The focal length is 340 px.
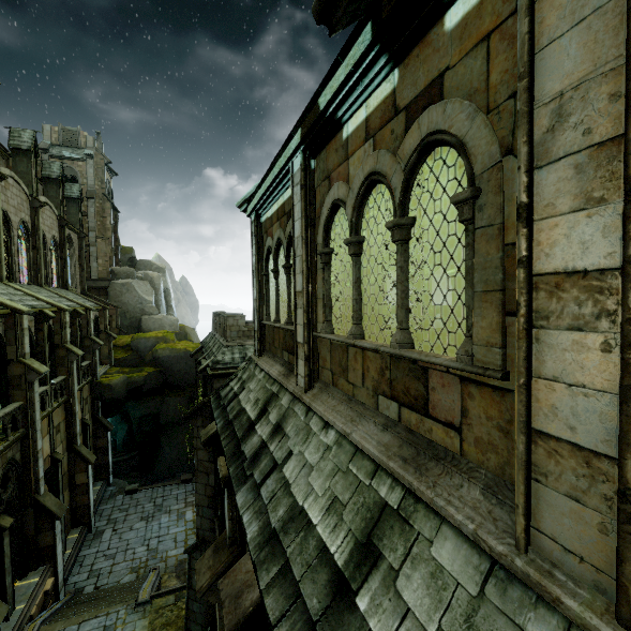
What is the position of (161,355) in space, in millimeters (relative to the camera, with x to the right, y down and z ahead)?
(-15146, 3915, 34063)

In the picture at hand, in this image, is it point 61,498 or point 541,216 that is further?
point 61,498

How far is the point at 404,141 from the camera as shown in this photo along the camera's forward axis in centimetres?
316

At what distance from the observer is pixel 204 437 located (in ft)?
26.3

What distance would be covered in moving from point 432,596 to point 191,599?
12180 mm

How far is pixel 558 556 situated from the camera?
178 centimetres

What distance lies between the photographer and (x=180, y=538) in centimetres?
2114

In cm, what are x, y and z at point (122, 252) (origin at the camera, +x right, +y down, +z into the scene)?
(-2682, -879, 4841)

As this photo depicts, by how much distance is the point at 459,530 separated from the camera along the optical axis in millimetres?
2295

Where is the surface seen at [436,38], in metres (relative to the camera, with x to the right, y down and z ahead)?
(0.97, -2.23, 2.74)

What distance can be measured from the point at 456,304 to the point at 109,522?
25786 millimetres

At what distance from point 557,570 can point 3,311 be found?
769 inches

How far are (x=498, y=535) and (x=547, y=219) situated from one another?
1905 millimetres

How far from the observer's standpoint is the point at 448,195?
1099 centimetres

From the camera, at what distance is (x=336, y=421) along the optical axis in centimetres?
425

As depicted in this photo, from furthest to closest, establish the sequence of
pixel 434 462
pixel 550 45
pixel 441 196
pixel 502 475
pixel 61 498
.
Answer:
pixel 61 498 > pixel 441 196 > pixel 434 462 > pixel 502 475 > pixel 550 45

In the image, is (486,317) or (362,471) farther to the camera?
(362,471)

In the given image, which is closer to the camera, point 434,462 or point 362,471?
point 434,462

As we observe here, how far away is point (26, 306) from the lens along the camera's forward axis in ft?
56.7

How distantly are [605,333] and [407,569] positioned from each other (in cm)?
206

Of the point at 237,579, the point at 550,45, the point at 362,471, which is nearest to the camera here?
the point at 550,45

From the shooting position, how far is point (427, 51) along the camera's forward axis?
2.84 metres

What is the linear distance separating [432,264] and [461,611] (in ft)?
33.8
